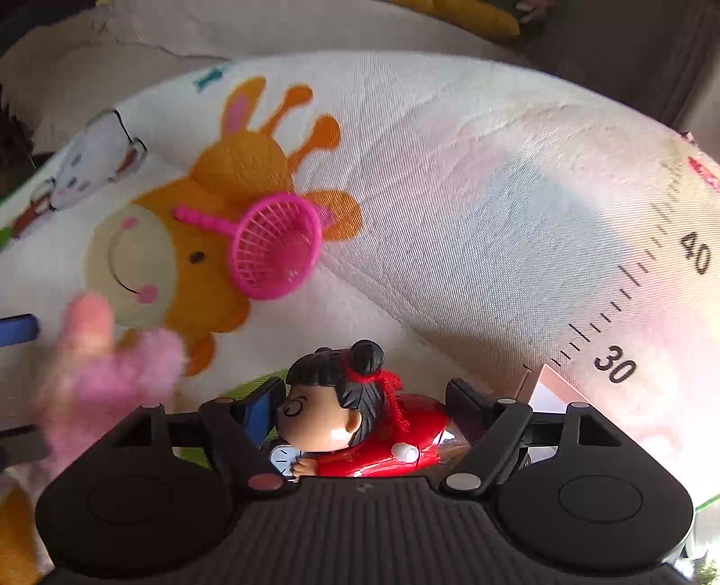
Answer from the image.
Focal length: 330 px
For the doll @ (351, 419) versus the point at (585, 528), the deeper object is the doll @ (351, 419).
Given the point at (550, 463) and the point at (412, 191), the farther one from the lens is the point at (412, 191).
The z-distance from the camera to the point at (641, 315) is 169 mm.
The range from the camera to the point at (411, 250) is 231 mm.
The distance from the camera to the point at (290, 248) comes out to 262 mm.
The z-distance from the camera to the point at (311, 334) is 242 mm.
The actual distance between the point at (585, 528) and the doll @ (351, 419) is close to 75 mm.
The direct distance between the point at (290, 248) and the point at (641, 315) works out to 267 mm.
